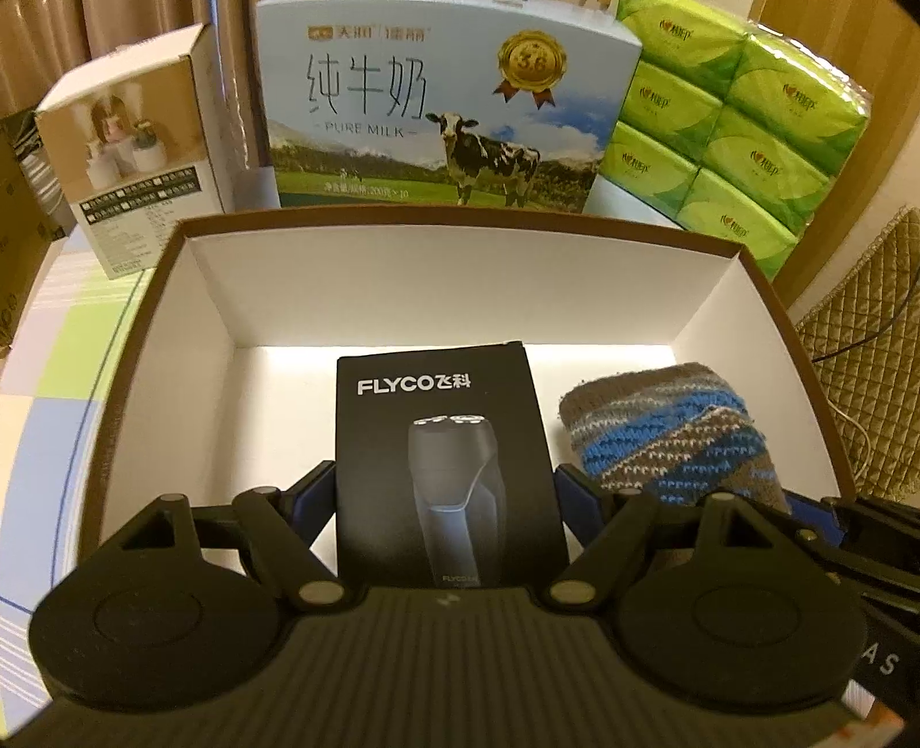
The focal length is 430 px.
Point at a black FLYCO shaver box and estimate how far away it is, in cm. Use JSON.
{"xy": [443, 455], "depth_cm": 13.6}
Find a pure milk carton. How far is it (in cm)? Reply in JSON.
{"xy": [443, 110], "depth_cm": 27.2}
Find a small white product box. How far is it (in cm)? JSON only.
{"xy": [133, 167], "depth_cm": 22.8}
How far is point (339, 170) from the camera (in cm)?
32.2
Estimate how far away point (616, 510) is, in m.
0.10
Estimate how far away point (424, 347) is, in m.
0.29
